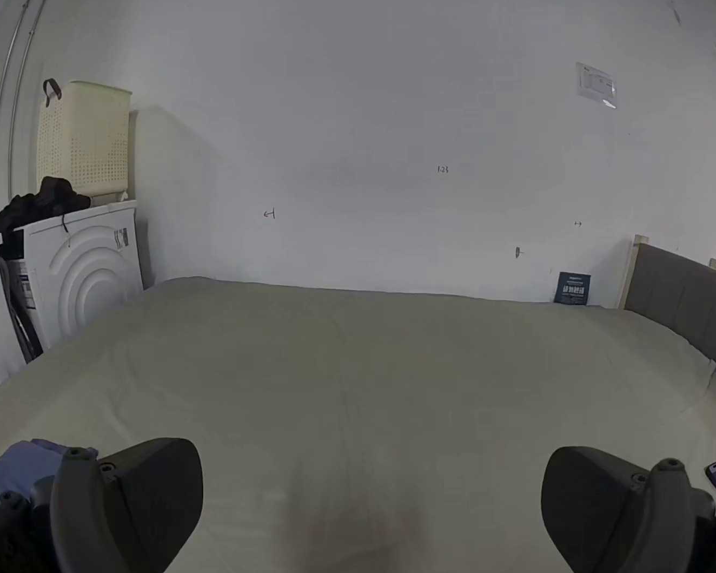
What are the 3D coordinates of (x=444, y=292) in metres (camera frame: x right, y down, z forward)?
(0.336, 0.024, 1.167)

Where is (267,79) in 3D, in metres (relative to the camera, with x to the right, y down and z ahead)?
(-0.354, -0.794, 0.979)

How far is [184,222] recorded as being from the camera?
1176mm

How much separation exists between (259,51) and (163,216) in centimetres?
79.8

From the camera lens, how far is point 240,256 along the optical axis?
1.200 m

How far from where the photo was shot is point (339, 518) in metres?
0.296

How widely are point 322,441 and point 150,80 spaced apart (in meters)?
1.574

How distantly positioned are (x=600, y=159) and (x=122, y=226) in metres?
1.951

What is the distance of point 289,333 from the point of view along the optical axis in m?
0.753

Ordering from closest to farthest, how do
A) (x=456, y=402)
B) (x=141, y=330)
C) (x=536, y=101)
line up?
(x=456, y=402)
(x=141, y=330)
(x=536, y=101)

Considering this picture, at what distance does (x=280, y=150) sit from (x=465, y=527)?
3.926 feet

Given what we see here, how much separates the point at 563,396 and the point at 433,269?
0.714 metres

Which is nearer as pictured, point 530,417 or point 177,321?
point 530,417

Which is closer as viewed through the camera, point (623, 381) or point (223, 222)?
point (623, 381)

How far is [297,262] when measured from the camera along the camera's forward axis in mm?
1187

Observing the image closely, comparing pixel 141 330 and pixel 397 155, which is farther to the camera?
pixel 397 155

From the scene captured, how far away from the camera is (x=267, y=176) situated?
1.097m

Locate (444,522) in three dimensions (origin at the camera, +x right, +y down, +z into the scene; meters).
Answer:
(0.101, 0.285, 0.287)

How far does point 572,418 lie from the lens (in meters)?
0.443

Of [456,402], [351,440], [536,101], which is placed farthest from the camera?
[536,101]

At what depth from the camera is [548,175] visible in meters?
0.998

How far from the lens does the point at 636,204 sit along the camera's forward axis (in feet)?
3.165

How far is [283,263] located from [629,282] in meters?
1.503
